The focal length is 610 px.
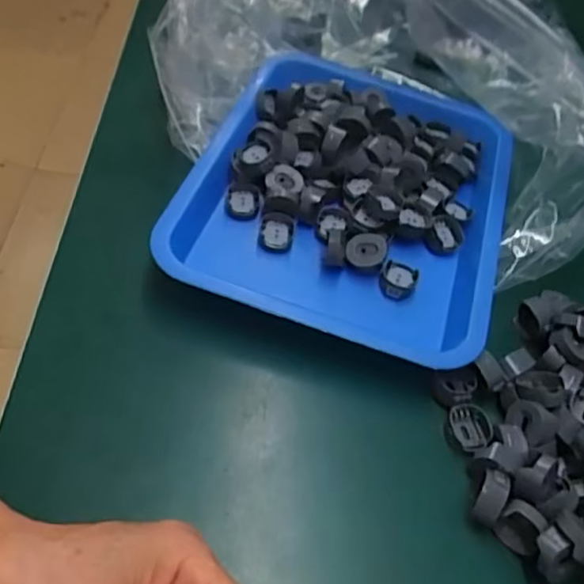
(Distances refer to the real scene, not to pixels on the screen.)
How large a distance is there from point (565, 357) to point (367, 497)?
6.34 inches

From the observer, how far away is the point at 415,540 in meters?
0.342

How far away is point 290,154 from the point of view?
462 mm

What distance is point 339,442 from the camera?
36.4 cm

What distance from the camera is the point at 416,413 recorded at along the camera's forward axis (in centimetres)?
38.1

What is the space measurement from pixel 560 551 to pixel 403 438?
0.330 feet

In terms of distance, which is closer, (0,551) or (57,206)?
(0,551)

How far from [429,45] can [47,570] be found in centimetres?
55.0

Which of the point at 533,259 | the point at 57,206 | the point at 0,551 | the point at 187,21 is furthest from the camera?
the point at 57,206

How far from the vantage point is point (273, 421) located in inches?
14.63

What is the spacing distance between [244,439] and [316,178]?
21.0cm

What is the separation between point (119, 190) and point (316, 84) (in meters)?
0.192

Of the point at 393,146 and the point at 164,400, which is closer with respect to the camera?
the point at 164,400

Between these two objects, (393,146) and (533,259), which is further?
(393,146)

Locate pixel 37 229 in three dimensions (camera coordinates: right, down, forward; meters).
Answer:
(-0.569, -0.141, 1.371)

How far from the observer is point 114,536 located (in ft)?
0.791

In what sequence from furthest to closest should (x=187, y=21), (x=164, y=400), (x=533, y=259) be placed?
(x=187, y=21) → (x=533, y=259) → (x=164, y=400)

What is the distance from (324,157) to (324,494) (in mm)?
250

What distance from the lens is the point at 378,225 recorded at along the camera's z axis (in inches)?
17.20

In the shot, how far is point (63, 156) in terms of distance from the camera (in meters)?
1.445

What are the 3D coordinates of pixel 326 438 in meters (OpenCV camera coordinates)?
(0.021, 0.087, 0.365)

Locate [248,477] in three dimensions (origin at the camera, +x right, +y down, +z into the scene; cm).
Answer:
(-2.5, 10.5, 34.8)

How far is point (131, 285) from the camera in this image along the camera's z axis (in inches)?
16.32
